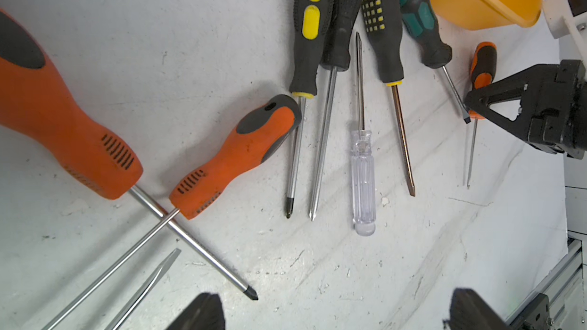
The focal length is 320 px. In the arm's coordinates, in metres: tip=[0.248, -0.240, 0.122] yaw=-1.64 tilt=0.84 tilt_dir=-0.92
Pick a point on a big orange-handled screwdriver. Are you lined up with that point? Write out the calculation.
Big orange-handled screwdriver: pixel (6, 70)
Spot straight below the gripper: (202, 226)
Offset right in the image ≈ -0.076 m
Offset up in the image ≈ 0.068 m
Image right, in the arm's axes = (cos(yaw), sin(yaw)) = (cos(-1.64), sin(-1.64)) = (-0.069, -0.998)
Image up, in the arm's axes = (-sin(yaw), cos(yaw)) = (0.998, -0.069)
Move = offset right · image right + offset up · image up = -0.076 · (-0.069, -0.998) + 0.068 · (0.998, -0.069) = (0.073, 0.071) m
New position = tip + move = (0.248, -0.240) + (0.073, 0.071) = (0.321, -0.169) m
Distance to move = √(0.073² + 0.071²) = 0.102 m
Lined up (within 0.02 m)? 0.102 ≥ 0.02, so no
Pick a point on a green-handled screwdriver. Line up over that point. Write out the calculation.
Green-handled screwdriver: pixel (418, 11)
Spot straight below the gripper: (202, 226)
Offset right in the image ≈ 0.163 m
Offset up in the image ≈ 0.144 m
Image right, in the arm's axes = (cos(yaw), sin(yaw)) = (cos(-1.64), sin(-1.64)) = (-0.069, -0.998)
Image up, in the arm's axes = (-sin(yaw), cos(yaw)) = (0.998, -0.069)
Move = offset right · image right + offset up · image up = 0.163 · (-0.069, -0.998) + 0.144 · (0.998, -0.069) = (0.132, -0.173) m
New position = tip + move = (0.248, -0.240) + (0.132, -0.173) = (0.380, -0.413) m
Distance to move = √(0.132² + (-0.173)²) = 0.218 m
Already lined up (within 0.02 m)? 0.218 ≥ 0.02, so no
